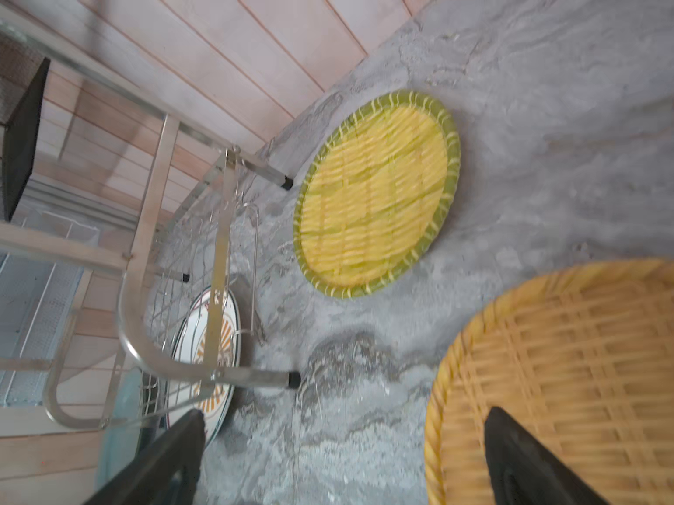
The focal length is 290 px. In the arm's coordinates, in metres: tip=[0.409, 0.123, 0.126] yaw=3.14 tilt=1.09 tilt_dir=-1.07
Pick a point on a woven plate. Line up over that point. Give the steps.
Woven plate: at (379, 186)
Spot straight below the gripper: (469, 417)
Gap right in the picture ≈ -0.057 m
Gap up in the picture ≈ 0.178 m
Picture right, in the arm's axes = (cos(yaw), sin(yaw)) = (cos(3.14), sin(3.14)) = (-1.000, 0.002)
Picture up, in the arm's axes = (-sin(yaw), cos(yaw)) = (-0.002, -1.000)
Move = gap right · picture right + gap up · picture up = -0.057 · (-1.000, 0.002) + 0.178 · (-0.002, -1.000) = (0.057, -0.178) m
Target = tip + move = (0.409, 0.123) + (0.057, -0.178) = (0.466, -0.055) m
Distance to move = √(0.057² + (-0.178)²) = 0.187 m
Already lined up (within 0.02 m)? 0.187 ≥ 0.02, so no
